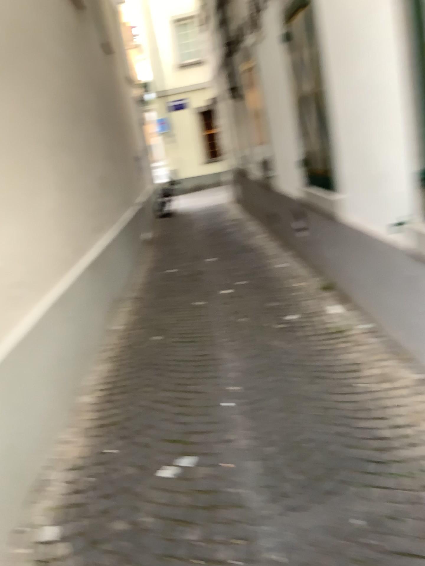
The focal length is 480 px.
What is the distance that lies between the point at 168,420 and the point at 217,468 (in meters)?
0.56

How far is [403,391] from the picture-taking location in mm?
2537

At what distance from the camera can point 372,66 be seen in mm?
2611

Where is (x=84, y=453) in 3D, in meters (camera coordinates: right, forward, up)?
(-0.68, 2.51, -0.90)

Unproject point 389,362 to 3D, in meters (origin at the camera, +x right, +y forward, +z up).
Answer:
(1.05, 2.86, -0.49)

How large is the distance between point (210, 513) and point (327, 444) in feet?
2.12

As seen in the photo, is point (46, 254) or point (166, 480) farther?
point (46, 254)

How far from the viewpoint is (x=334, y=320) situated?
3662 millimetres

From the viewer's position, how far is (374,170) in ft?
9.64

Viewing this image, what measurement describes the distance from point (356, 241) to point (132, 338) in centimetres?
199

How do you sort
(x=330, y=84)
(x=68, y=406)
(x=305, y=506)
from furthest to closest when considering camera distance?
(x=330, y=84) > (x=68, y=406) > (x=305, y=506)

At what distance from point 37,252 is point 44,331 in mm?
521

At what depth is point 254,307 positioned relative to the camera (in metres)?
4.34

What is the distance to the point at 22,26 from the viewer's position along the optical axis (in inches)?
125

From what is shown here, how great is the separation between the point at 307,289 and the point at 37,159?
8.48ft

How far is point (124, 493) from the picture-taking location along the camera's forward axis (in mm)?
2199

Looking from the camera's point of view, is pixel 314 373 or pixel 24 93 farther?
pixel 24 93

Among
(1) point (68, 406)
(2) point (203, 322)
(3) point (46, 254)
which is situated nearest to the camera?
(1) point (68, 406)

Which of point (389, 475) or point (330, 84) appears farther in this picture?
point (330, 84)

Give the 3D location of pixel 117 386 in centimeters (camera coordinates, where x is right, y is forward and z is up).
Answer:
(-65, 322, -71)

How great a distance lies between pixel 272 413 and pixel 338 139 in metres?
2.17

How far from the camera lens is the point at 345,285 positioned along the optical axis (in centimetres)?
419

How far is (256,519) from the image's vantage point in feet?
6.37
